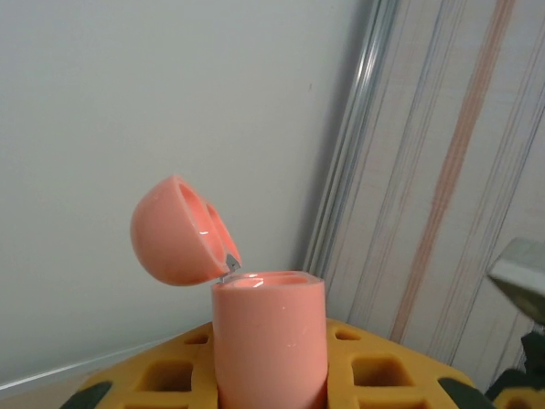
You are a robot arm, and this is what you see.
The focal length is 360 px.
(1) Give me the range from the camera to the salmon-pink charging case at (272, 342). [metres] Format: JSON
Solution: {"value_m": 0.061}
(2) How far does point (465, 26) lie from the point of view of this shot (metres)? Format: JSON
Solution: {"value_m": 0.738}
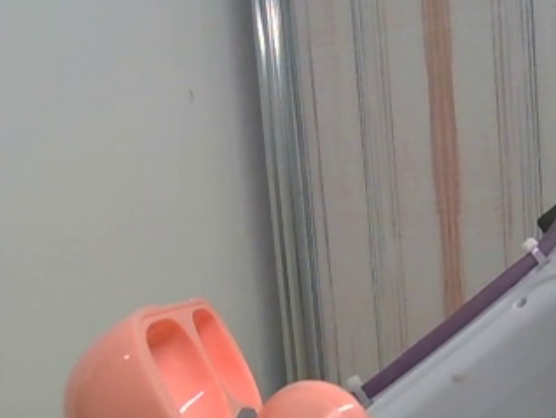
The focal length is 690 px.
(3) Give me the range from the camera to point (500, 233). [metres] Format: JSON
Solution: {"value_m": 0.839}
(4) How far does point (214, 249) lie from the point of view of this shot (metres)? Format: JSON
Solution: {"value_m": 1.007}
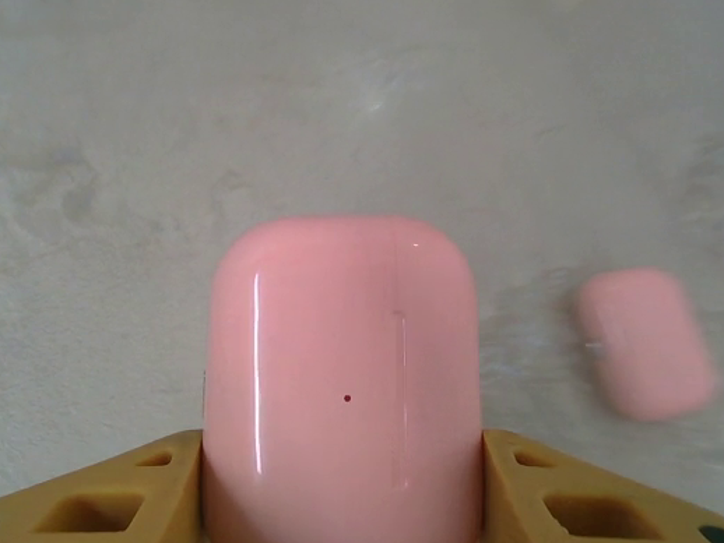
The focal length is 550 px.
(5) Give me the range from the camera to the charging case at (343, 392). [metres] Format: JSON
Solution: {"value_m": 0.081}
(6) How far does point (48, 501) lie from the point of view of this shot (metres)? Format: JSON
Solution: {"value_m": 0.069}
